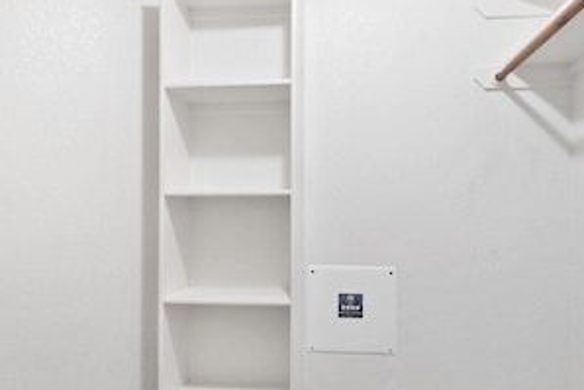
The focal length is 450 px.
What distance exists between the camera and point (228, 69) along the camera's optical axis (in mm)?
1859

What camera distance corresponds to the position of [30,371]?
60.4 inches

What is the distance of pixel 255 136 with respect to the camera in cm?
182

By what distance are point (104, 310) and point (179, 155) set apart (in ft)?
2.08

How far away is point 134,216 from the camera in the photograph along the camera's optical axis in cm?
173

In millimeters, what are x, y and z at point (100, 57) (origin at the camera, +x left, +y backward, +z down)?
(694, -1700, -499)

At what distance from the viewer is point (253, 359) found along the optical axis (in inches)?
70.8

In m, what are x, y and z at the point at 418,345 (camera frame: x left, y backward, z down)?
(-0.50, -1.69, 0.59)

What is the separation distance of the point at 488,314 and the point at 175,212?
126 centimetres

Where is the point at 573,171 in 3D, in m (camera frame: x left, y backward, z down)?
(-1.07, -1.64, -0.09)

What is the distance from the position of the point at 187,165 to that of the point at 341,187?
623 millimetres

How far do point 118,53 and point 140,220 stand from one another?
63 cm

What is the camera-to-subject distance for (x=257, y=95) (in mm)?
1740

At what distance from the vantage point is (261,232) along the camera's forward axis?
1.81 m

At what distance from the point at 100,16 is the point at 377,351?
5.38 ft

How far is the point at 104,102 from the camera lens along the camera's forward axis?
5.56 ft

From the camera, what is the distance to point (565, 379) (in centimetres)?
161

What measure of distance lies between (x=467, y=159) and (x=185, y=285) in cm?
121
